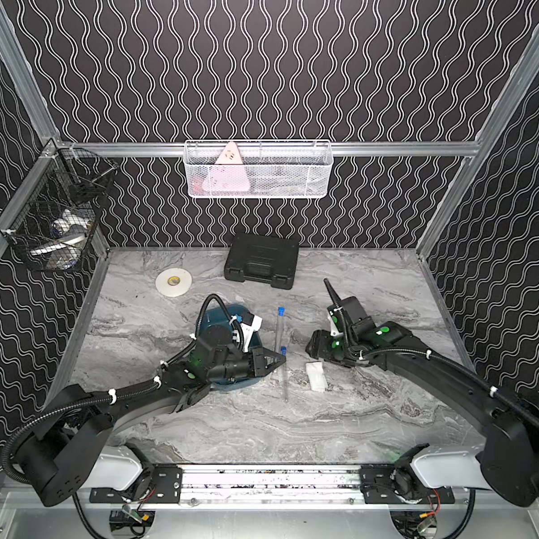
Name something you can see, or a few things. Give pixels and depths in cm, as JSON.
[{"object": "white wire basket", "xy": [215, 169], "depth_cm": 92.4}, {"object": "white tape roll", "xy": [173, 282], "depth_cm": 113.5}, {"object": "black plastic tool case", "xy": [273, 261], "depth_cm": 113.1}, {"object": "aluminium base rail", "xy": [323, 480], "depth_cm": 77.2}, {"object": "pink triangular card", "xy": [229, 174], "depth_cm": 88.0}]
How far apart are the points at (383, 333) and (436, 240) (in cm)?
76.5
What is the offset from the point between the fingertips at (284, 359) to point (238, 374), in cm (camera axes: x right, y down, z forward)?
-10.6, 1.7, -6.9
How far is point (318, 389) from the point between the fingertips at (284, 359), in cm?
19.1
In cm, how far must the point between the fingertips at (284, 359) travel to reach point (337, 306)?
19.8
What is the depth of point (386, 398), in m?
0.890
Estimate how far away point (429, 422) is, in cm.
85.0
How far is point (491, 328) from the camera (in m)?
0.912
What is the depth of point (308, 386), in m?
0.902
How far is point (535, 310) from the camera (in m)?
0.763
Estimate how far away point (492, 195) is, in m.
0.915
